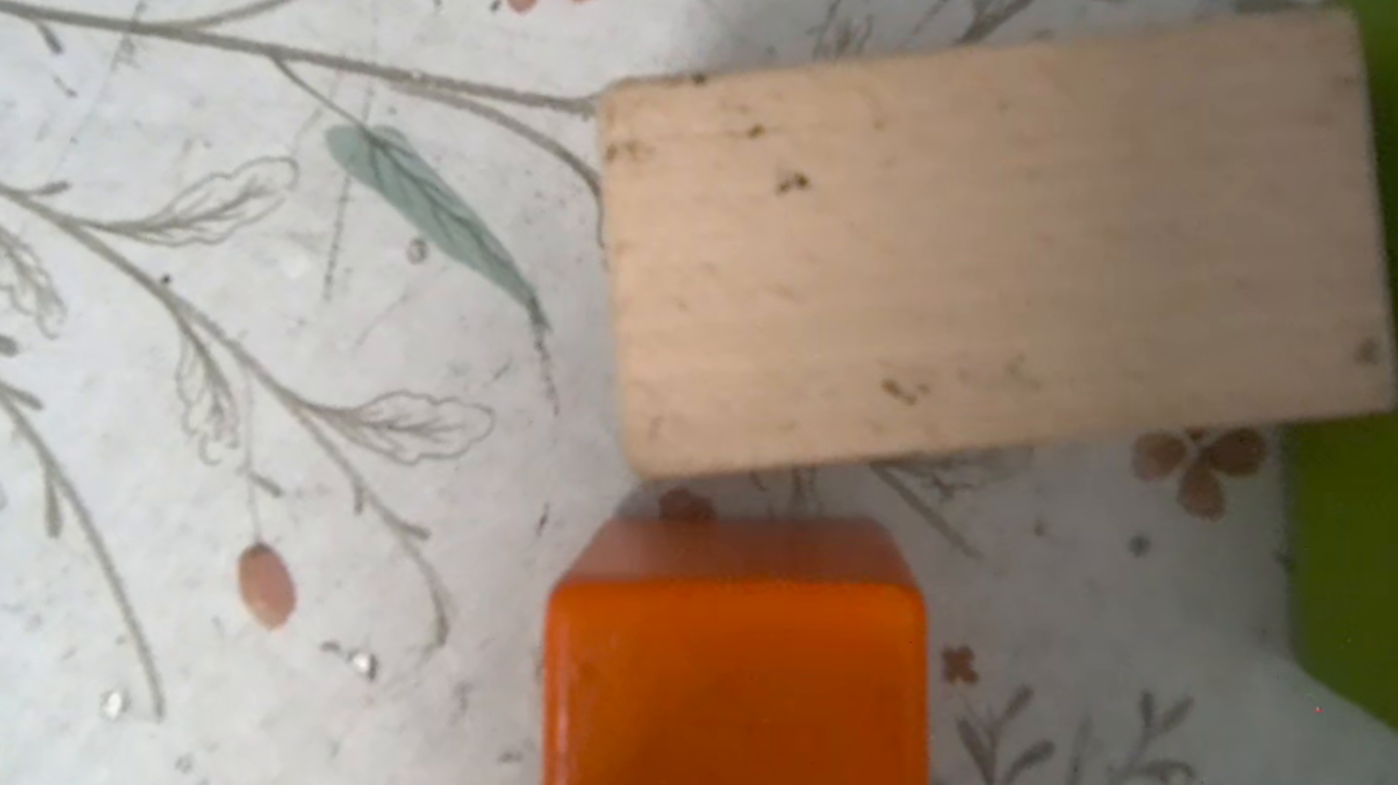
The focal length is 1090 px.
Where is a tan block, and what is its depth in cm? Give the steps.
Location: (1037, 242)
Endpoints: (609, 279), (1377, 209)
Span in the image = √((1377 - 609)² + (279 - 209)²) = 771 px
True span ≈ 5.9 cm
Depth = focal length × true span / span in the image = 1090 × 5.9 / 771 = 8.3 cm
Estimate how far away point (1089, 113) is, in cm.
8.4
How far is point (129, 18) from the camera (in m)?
0.116
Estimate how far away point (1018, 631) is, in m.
0.110
